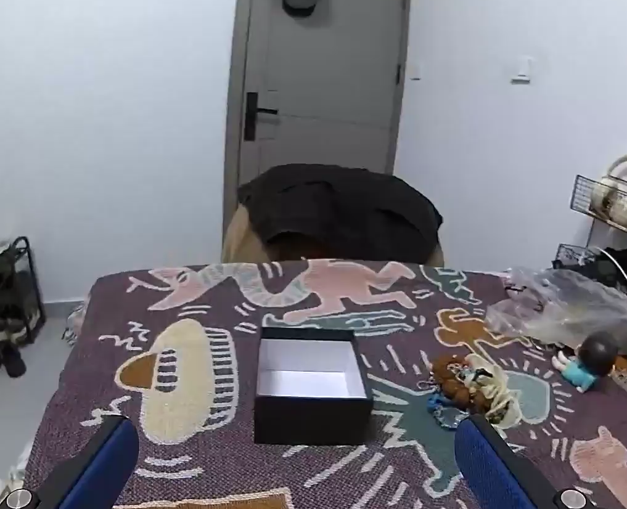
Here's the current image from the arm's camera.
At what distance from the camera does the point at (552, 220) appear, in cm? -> 102.9 centimeters
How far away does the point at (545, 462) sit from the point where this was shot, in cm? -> 29.5 centimeters
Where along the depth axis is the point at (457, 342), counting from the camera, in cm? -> 51.6 centimeters
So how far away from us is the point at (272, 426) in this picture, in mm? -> 304 millimeters
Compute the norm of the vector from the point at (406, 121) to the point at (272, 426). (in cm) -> 183.1 centimeters
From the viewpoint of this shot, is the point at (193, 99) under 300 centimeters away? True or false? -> true
